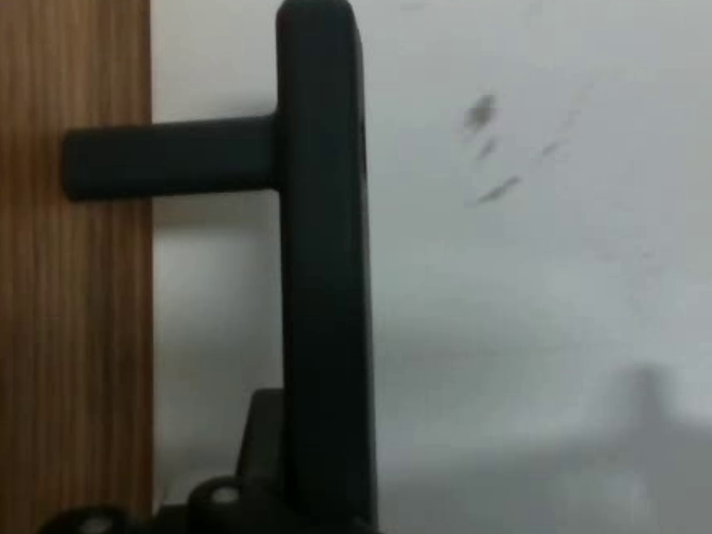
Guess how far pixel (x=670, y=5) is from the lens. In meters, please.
Depth: 0.207 meters.
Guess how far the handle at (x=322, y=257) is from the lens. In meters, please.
Depth: 0.154 meters.
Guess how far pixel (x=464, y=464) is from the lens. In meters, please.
Depth: 0.195 meters.
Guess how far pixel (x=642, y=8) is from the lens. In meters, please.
Depth: 0.207 meters.
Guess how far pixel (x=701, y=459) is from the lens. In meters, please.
Depth: 0.192 meters.
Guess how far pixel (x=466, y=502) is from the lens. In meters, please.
Depth: 0.194 meters.
